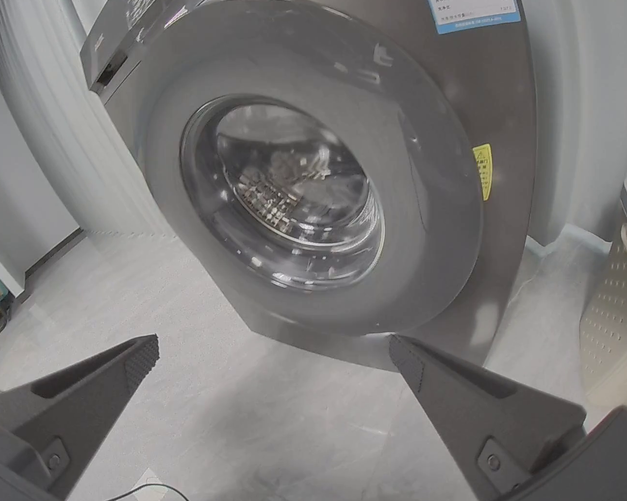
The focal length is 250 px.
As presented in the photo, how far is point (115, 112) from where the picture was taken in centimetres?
31.4

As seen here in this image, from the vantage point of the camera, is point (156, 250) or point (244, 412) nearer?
point (244, 412)

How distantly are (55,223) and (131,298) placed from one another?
2.823 m

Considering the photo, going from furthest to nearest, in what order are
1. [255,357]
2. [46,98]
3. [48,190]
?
[48,190] > [46,98] > [255,357]

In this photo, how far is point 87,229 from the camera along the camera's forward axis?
7.950 feet

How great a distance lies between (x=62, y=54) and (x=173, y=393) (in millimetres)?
1754

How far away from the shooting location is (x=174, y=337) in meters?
0.825

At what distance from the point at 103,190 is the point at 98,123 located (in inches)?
27.65

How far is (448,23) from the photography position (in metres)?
0.130

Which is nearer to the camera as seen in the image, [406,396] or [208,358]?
[406,396]

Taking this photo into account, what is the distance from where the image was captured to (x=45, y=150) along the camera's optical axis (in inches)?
59.73

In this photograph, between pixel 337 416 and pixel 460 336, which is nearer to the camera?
pixel 460 336

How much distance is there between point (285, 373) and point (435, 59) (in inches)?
26.94

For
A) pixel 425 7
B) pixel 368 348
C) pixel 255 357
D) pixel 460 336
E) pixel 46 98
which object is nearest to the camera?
pixel 425 7

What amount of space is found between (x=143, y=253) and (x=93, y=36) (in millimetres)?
1558

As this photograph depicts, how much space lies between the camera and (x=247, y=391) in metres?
0.614

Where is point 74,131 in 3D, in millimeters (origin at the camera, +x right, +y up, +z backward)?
(-1622, 776, -1117)

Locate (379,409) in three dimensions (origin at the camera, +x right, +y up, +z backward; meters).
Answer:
(0.149, -0.341, -0.504)

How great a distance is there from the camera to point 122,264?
145.2 centimetres

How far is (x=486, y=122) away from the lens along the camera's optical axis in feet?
0.567

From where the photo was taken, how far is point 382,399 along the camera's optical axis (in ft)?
1.707

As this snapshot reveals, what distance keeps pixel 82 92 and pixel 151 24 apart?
139.5cm

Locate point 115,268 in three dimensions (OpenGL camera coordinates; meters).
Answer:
(-1.371, -0.172, -1.450)
